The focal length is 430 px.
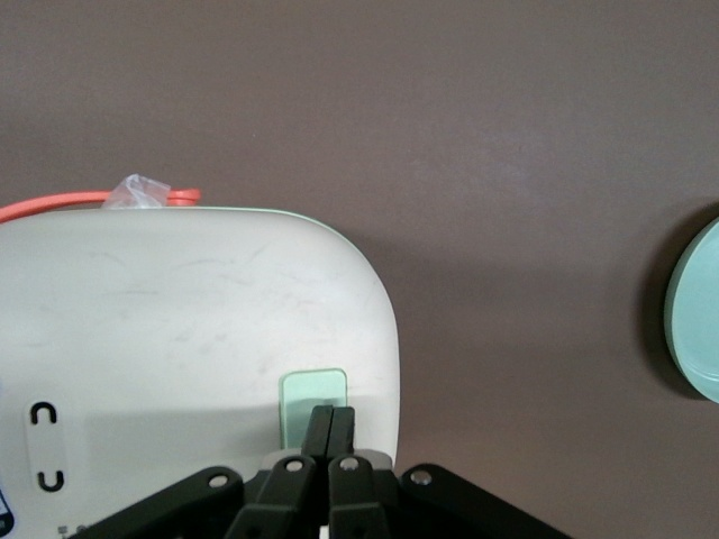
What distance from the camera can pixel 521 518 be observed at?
8.7 centimetres

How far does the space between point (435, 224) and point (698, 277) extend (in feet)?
0.832

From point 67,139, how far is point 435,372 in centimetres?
33.0

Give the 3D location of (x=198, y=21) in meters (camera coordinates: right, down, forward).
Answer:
(-0.117, -0.175, 0.301)

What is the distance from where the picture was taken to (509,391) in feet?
1.270

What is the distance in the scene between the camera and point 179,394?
15.5 cm

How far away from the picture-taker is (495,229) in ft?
1.190

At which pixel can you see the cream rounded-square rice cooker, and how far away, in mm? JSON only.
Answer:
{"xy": [191, 337], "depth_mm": 154}

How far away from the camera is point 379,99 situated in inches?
13.02

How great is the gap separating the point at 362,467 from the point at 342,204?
25.3 centimetres

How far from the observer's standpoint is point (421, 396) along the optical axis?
37.3 cm

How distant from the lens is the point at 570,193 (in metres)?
0.369

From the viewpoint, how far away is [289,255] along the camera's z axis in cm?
16.3

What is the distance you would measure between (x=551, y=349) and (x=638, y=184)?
0.542 ft

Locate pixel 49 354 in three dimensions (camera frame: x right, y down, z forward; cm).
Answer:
(-10.8, 2.9, 14.7)

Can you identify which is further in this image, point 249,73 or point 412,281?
point 412,281

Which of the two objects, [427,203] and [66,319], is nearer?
[66,319]

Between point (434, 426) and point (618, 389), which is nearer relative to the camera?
point (434, 426)
